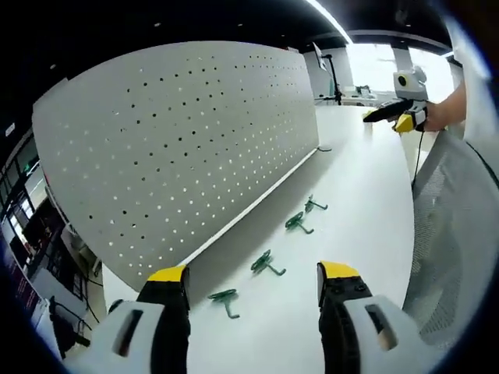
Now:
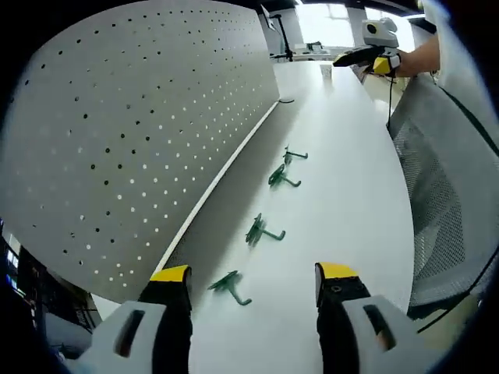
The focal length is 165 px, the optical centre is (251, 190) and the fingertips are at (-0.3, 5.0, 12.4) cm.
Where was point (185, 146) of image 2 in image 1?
[223, 180]
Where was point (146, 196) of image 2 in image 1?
[181, 213]
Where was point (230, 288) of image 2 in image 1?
[226, 302]
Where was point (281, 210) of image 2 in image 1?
[290, 252]
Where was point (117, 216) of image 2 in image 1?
[152, 220]
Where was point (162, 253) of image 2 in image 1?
[180, 260]
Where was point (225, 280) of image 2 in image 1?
[224, 295]
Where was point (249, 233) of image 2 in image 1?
[255, 263]
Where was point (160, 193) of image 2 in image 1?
[192, 213]
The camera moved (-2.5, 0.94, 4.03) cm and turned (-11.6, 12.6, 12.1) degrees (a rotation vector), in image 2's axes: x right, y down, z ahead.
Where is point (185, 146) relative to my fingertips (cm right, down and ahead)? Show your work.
In image 1: (223, 180)
Lens distortion: small
Without the rotation = (223, 180) rotated by (11.6, -12.6, -12.1) degrees = (177, 155)
Parallax in y = 155 - 146 = 9 px, too small to triangulate
Depth ~ 23.4 cm
Right of the camera ~ -10.2 cm
Down from the camera ~ -6.7 cm
Offset = (right, down, depth) - fingertips = (-10.2, -6.7, 23.4) - (-0.3, 5.0, 12.4) = (-9.9, -11.7, 11.0) cm
Between the fingers? no
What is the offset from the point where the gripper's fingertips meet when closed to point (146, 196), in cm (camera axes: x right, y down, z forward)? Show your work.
In image 1: (181, 213)
Lens distortion: too large to triangulate
Depth ~ 18.7 cm
Right of the camera ~ -13.9 cm
Down from the camera ~ 0.9 cm
Offset = (right, down, depth) - fingertips = (-13.9, 0.9, 18.7) - (-0.3, 5.0, 12.4) = (-13.6, -4.1, 6.3) cm
Between the fingers? no
